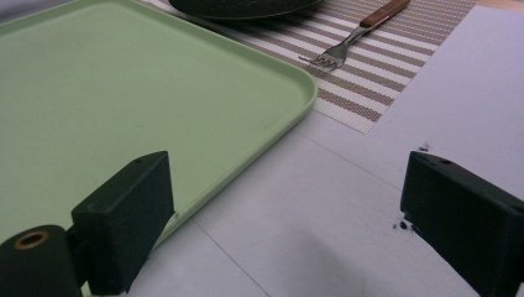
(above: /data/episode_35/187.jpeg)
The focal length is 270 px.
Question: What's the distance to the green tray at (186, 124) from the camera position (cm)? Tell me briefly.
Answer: The depth at the green tray at (186, 124) is 21.0 cm.

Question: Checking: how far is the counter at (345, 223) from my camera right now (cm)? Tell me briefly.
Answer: The counter at (345, 223) sits 15.2 cm from the camera.

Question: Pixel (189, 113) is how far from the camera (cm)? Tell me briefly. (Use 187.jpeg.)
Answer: Looking through the camera, pixel (189, 113) is about 21.8 cm away.

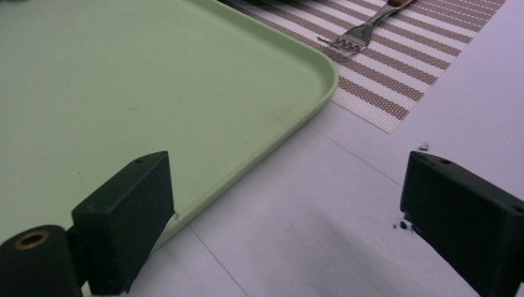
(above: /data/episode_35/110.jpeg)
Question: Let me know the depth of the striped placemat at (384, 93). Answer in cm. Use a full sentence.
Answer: Looking through the camera, the striped placemat at (384, 93) is about 19.3 cm away.

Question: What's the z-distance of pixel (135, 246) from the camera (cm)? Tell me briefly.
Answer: Along the camera's viewing axis, pixel (135, 246) is 7.2 cm out.

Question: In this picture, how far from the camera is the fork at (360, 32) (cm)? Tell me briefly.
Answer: The depth of the fork at (360, 32) is 23.5 cm.

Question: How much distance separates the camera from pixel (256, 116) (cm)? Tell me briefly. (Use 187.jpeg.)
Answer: Looking through the camera, pixel (256, 116) is about 21.2 cm away.

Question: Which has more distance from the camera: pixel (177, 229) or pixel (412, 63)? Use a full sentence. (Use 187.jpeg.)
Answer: Of pixel (412, 63) and pixel (177, 229), the more distant from the viewpoint is pixel (412, 63).

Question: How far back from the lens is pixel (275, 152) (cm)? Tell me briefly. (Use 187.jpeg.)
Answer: The range from the camera to pixel (275, 152) is 18.9 cm.

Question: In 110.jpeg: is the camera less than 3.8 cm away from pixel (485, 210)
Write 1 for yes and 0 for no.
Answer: 0

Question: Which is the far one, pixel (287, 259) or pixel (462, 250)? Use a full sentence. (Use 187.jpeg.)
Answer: Out of pixel (287, 259) and pixel (462, 250), the one further from the camera is pixel (287, 259).

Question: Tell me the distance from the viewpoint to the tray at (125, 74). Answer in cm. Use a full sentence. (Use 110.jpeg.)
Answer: The range from the camera to the tray at (125, 74) is 20.7 cm.

